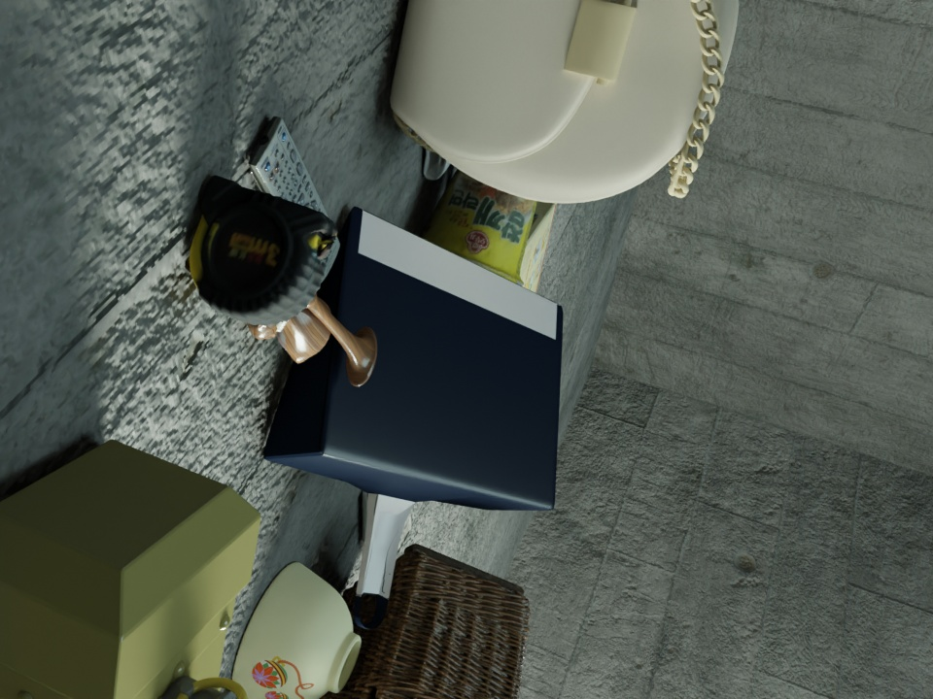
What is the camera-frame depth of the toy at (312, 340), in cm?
53.1
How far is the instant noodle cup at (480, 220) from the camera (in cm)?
76.2
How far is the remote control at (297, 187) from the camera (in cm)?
52.1
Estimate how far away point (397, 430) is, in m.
0.624
